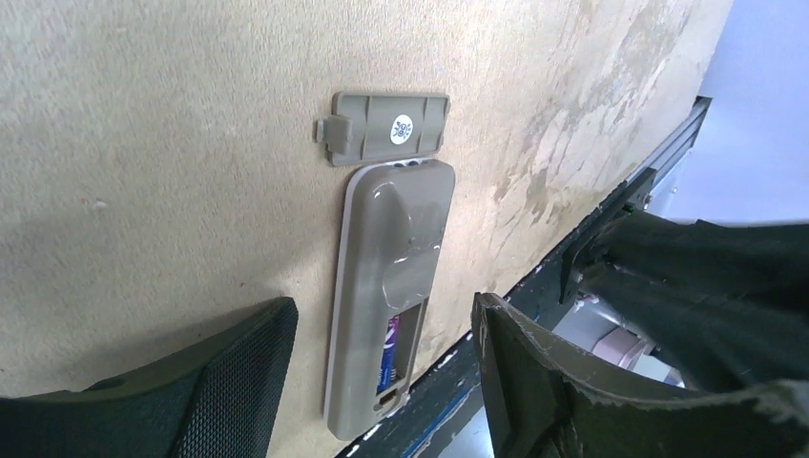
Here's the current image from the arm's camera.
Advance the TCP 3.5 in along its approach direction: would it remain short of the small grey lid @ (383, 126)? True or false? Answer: false
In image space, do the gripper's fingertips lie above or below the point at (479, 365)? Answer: above
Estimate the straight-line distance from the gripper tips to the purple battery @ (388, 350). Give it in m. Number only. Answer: 0.038
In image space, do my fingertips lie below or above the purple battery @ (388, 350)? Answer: above
